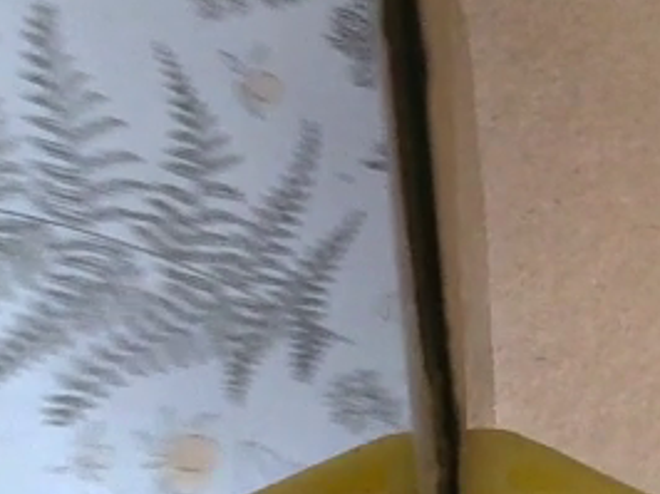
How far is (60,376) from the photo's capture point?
0.847ft

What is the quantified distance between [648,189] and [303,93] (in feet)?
0.319

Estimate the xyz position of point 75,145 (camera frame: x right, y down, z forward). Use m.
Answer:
(-0.062, -0.026, 0.245)

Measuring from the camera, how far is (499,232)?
0.197 meters

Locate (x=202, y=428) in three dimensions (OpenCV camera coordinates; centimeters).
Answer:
(-3.3, 4.8, 27.1)

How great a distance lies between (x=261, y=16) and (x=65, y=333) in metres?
0.094

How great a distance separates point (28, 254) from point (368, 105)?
94 mm

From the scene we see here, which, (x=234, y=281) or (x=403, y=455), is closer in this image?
(x=403, y=455)

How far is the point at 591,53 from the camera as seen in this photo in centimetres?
19.0

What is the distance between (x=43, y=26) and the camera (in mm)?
236

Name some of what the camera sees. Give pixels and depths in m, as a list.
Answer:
- fern-print cloth (8, 202): 0.244 m

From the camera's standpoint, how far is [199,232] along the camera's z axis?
25.8 centimetres

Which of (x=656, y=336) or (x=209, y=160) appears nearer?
(x=656, y=336)

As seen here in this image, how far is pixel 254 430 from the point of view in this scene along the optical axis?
27.5 centimetres

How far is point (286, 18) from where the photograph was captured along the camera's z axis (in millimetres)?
250

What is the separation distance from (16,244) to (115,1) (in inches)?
2.53

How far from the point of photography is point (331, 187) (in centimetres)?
26.4
